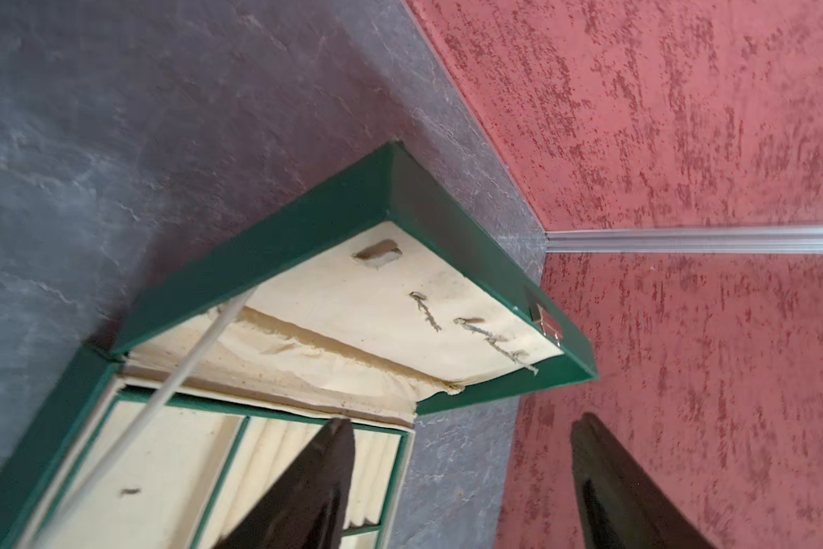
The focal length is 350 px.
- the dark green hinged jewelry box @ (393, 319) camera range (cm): 20.2
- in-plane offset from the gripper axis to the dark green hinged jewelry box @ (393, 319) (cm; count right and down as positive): [-3.9, 4.5]
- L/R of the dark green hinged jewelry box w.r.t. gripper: left
